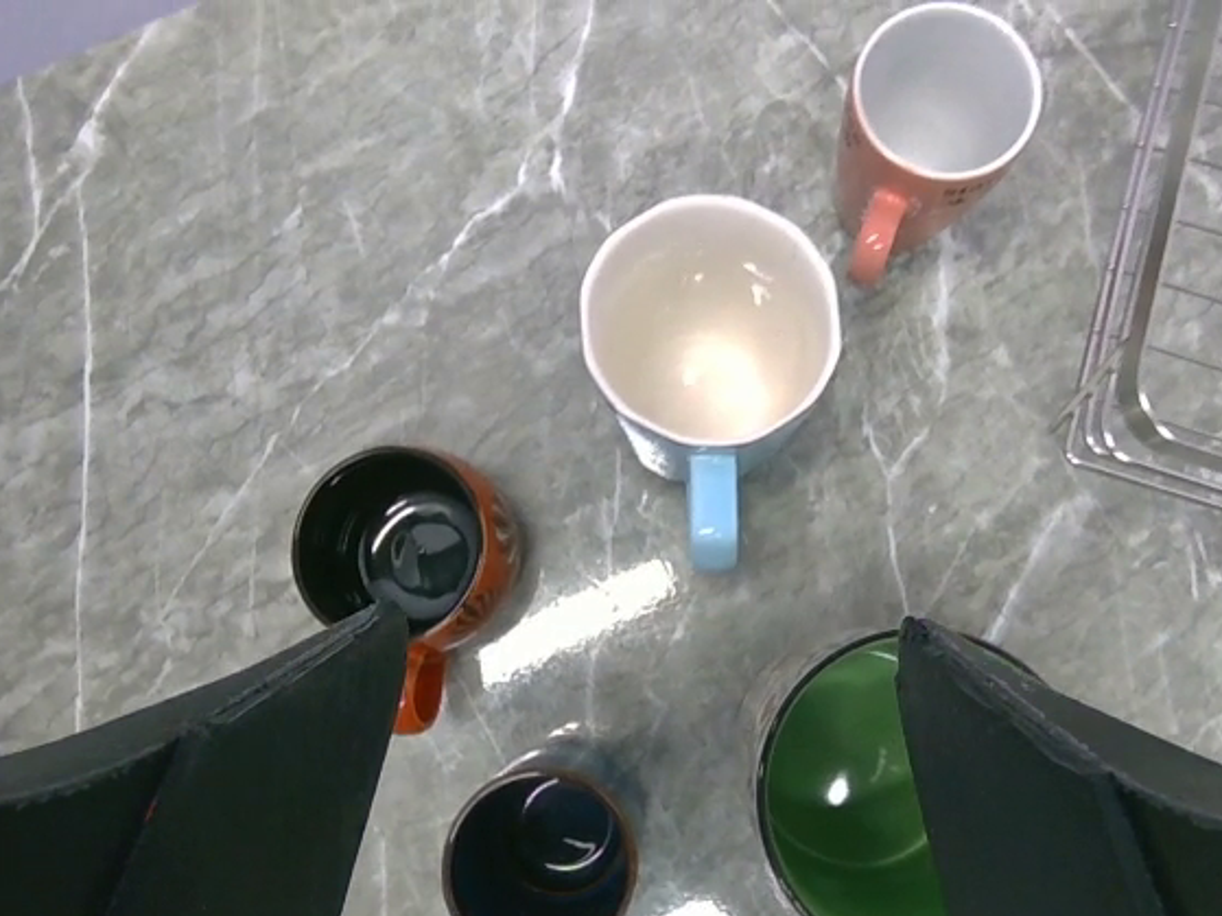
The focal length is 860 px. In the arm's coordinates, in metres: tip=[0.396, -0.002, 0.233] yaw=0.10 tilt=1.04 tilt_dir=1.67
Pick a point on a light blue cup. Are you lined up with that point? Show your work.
Light blue cup: at (709, 296)
Going straight down, the gripper lands at: (671, 654)
Gap right in the image: about 0.012 m
Gap up in the image: about 0.116 m
Image right, in the arm's axes = (cos(yaw), sin(yaw)) = (cos(0.10), sin(0.10)) = (0.995, 0.100)
Image up, in the arm's axes = (-sin(yaw), cos(yaw)) = (-0.100, 0.995)
Move = gap right * image right + gap up * image up = 0.012 * (0.995, 0.100) + 0.116 * (-0.100, 0.995) = (0.000, 0.117) m
Goal = tip + move = (0.396, -0.002) + (0.000, 0.117) = (0.396, 0.115) m
Distance to move = sqrt(0.000^2 + 0.117^2) = 0.117 m
Lined up (within 0.02 m)? 0.117 >= 0.02, so no
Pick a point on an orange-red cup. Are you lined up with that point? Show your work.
Orange-red cup: at (403, 525)
Going straight down, the gripper lands at: (671, 654)
Gap right in the image: about -0.113 m
Gap up in the image: about 0.050 m
Image right, in the arm's axes = (cos(yaw), sin(yaw)) = (cos(0.10), sin(0.10)) = (0.995, 0.100)
Image up, in the arm's axes = (-sin(yaw), cos(yaw)) = (-0.100, 0.995)
Move = gap right * image right + gap up * image up = -0.113 * (0.995, 0.100) + 0.050 * (-0.100, 0.995) = (-0.117, 0.038) m
Goal = tip + move = (0.396, -0.002) + (-0.117, 0.038) = (0.279, 0.036) m
Distance to move = sqrt((-0.117)^2 + 0.038^2) = 0.123 m
Lined up (within 0.02 m)? 0.123 >= 0.02, so no
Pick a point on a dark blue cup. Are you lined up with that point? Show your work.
Dark blue cup: at (543, 847)
Going straight down, the gripper lands at: (671, 654)
Gap right in the image: about -0.051 m
Gap up in the image: about -0.078 m
Image right, in the arm's axes = (cos(yaw), sin(yaw)) = (cos(0.10), sin(0.10)) = (0.995, 0.100)
Image up, in the arm's axes = (-sin(yaw), cos(yaw)) = (-0.100, 0.995)
Move = gap right * image right + gap up * image up = -0.051 * (0.995, 0.100) + (-0.078) * (-0.100, 0.995) = (-0.043, -0.083) m
Goal = tip + move = (0.396, -0.002) + (-0.043, -0.083) = (0.353, -0.085) m
Distance to move = sqrt((-0.043)^2 + (-0.083)^2) = 0.093 m
Lined up (within 0.02 m)? 0.093 >= 0.02, so no
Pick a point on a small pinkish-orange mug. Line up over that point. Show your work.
Small pinkish-orange mug: at (941, 114)
Going straight down, the gripper lands at: (671, 654)
Gap right in the image: about 0.106 m
Gap up in the image: about 0.215 m
Image right, in the arm's axes = (cos(yaw), sin(yaw)) = (cos(0.10), sin(0.10)) = (0.995, 0.100)
Image up, in the arm's axes = (-sin(yaw), cos(yaw)) = (-0.100, 0.995)
Move = gap right * image right + gap up * image up = 0.106 * (0.995, 0.100) + 0.215 * (-0.100, 0.995) = (0.084, 0.225) m
Goal = tip + move = (0.396, -0.002) + (0.084, 0.225) = (0.480, 0.223) m
Distance to move = sqrt(0.084^2 + 0.225^2) = 0.240 m
Lined up before moving (within 0.02 m)? 0.240 >= 0.02, so no
